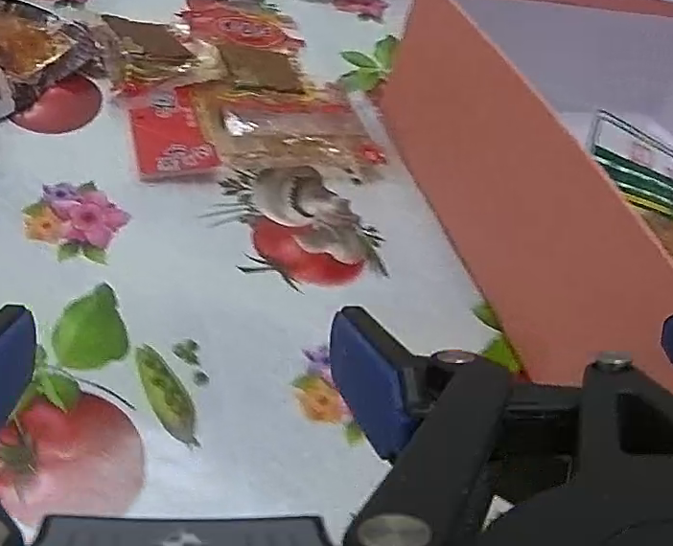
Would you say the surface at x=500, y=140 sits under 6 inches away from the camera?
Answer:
No
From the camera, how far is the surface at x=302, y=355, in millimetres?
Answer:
361
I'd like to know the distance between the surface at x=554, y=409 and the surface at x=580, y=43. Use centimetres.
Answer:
51.0
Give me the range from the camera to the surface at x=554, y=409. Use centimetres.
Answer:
10.3
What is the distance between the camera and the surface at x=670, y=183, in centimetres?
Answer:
46.0
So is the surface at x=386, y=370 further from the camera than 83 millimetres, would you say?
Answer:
Yes
